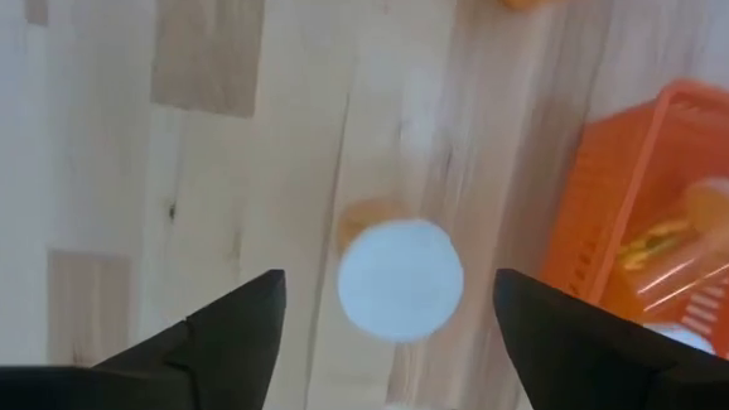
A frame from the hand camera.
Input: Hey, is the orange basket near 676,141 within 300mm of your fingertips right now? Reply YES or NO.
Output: YES
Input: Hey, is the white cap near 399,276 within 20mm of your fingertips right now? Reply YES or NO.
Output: NO
